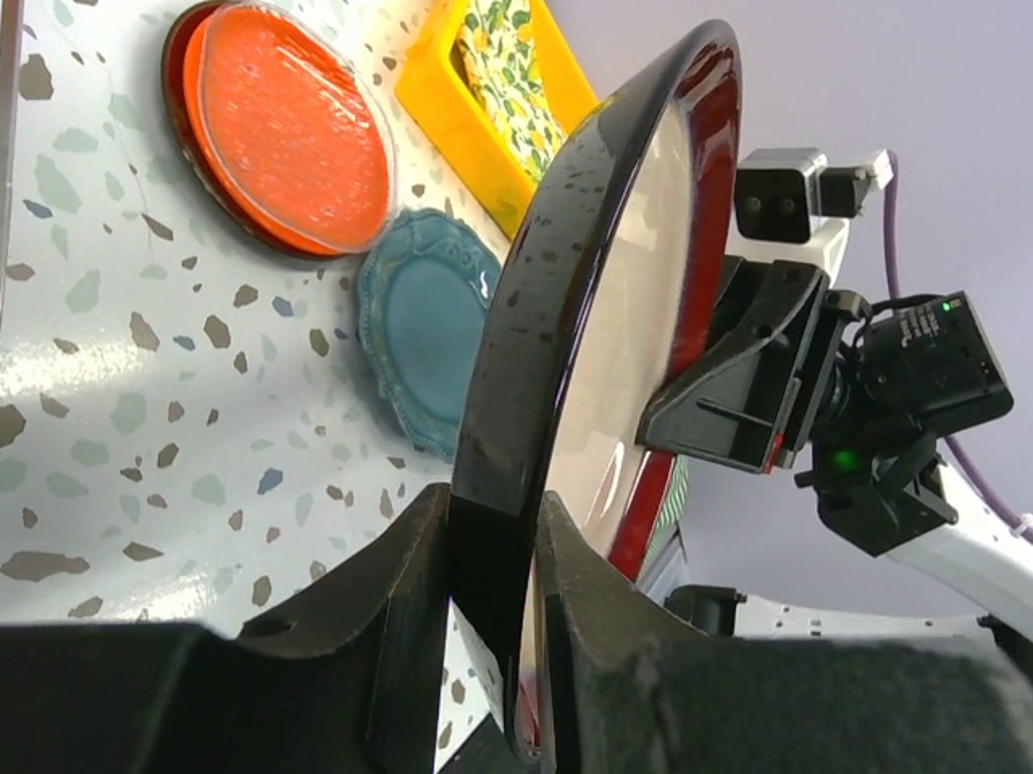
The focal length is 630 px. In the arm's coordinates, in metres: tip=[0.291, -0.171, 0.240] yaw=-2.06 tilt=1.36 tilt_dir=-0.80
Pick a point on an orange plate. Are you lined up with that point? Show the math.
Orange plate: pixel (288, 136)
Spot straight below the gripper: (61, 550)
Gap right in the image ≈ 0.057 m
Gap up in the image ≈ 0.254 m
Image right, in the arm's axes = (cos(yaw), sin(yaw)) = (cos(-2.06), sin(-2.06)) = (-0.470, -0.883)
Image up, in the arm's axes = (-sin(yaw), cos(yaw)) = (0.883, -0.470)
Move = gap right × image right + gap up × image up = 0.057 × (-0.470, -0.883) + 0.254 × (0.883, -0.470) = (0.197, -0.170) m
New position = tip + move = (0.291, -0.171) + (0.197, -0.170) = (0.488, -0.341) m
Distance to move = √(0.197² + (-0.170)²) = 0.260 m
Lined up (within 0.02 m)? 0.260 ≥ 0.02, so no
